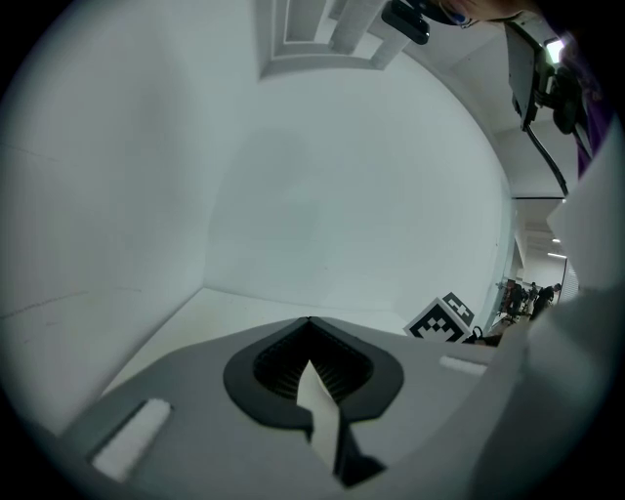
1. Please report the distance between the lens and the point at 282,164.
43.5 cm.
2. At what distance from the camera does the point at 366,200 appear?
50.9 cm.
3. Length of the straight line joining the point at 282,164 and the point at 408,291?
75.4 cm.
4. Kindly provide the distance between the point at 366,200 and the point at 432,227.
39.8 cm.
